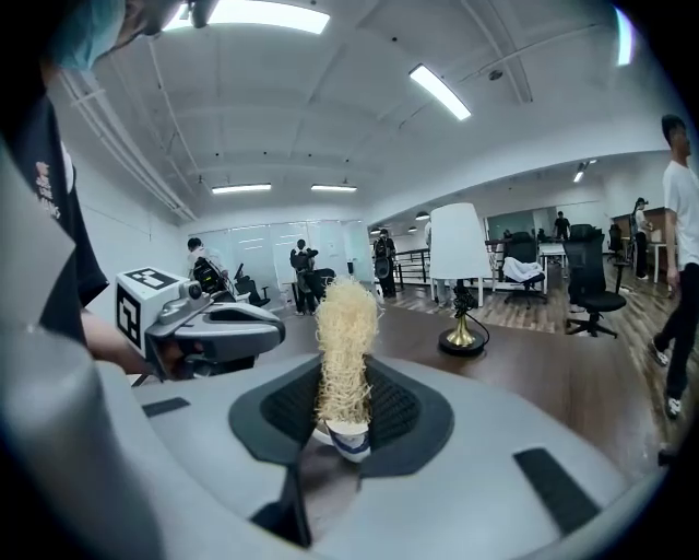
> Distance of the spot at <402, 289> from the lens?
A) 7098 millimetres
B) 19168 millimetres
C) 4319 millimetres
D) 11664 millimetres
C
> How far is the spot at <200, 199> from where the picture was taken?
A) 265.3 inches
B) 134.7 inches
B
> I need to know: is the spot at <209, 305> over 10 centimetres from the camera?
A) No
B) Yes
B
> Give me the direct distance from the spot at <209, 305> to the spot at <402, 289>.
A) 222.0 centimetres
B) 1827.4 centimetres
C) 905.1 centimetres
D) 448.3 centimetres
D
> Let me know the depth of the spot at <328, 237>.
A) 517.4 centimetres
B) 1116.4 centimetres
A
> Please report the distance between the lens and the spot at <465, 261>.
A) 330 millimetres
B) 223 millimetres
A
